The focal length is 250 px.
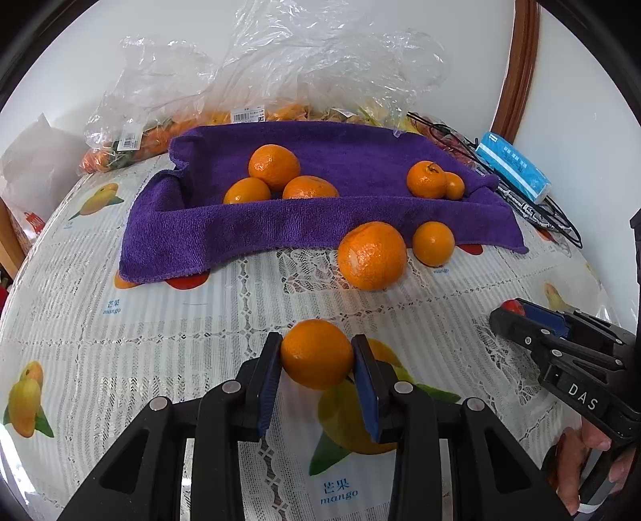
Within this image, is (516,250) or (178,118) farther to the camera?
(178,118)

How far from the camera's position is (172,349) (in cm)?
11.5

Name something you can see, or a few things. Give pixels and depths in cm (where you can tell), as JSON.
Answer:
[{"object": "lace-patterned tablecloth", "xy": [200, 321]}, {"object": "smaller orange", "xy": [434, 244], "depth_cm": 16.1}]

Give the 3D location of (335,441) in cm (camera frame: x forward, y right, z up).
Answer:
(9.3, 0.9, -7.4)

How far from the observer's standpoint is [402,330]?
0.458ft

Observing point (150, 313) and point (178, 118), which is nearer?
point (150, 313)

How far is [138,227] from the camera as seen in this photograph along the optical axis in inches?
5.05

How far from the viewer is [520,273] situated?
0.190m

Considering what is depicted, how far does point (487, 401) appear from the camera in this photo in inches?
4.21

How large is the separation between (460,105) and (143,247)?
0.704 m

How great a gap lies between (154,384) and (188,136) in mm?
246

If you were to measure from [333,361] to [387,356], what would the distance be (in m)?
0.046

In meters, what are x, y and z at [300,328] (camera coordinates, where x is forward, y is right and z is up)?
(0.104, -0.007, -0.022)

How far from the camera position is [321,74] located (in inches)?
10.49

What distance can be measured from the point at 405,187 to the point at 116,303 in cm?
28.9

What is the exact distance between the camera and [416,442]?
0.051 m

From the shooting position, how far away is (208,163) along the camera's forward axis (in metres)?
0.239

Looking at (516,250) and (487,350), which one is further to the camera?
(516,250)
